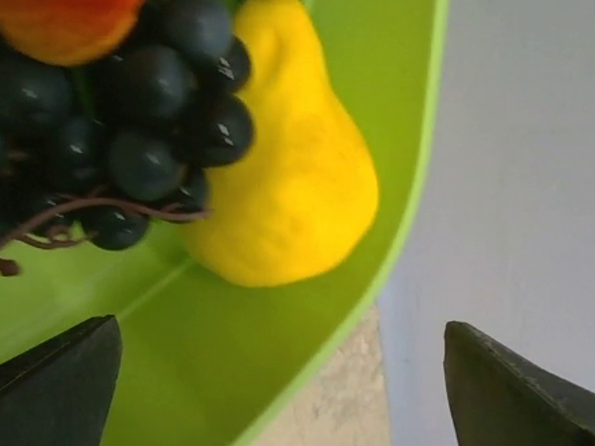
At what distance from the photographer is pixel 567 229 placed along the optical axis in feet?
1.017

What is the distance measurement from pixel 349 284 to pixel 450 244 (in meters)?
0.175

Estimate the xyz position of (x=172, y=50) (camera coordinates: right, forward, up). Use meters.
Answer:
(-0.028, 0.134, 0.039)

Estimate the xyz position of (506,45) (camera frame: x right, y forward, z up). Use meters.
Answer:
(0.097, 0.269, 0.082)

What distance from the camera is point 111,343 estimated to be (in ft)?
0.470

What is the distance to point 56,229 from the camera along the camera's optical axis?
0.144 m

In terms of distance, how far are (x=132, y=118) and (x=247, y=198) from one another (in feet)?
0.142

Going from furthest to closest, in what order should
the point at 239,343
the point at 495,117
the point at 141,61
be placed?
the point at 495,117
the point at 239,343
the point at 141,61

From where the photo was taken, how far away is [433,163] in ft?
1.111

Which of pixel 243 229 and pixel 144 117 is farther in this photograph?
pixel 243 229

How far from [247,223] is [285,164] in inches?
0.83

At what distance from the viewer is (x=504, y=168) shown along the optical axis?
311 mm

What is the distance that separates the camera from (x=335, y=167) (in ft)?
0.602

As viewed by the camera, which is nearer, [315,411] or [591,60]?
[591,60]

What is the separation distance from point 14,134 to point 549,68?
0.227 m

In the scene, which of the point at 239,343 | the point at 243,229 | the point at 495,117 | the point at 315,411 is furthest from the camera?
the point at 315,411

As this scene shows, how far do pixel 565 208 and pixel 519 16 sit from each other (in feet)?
0.337

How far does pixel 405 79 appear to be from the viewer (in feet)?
0.641

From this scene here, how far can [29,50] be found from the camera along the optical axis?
12.1 cm

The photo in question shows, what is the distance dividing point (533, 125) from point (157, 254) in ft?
0.624

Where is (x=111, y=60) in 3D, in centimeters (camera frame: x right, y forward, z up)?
(-4.1, 13.1, 3.6)

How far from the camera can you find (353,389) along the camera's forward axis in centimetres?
44.0

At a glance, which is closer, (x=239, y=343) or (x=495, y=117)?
(x=239, y=343)
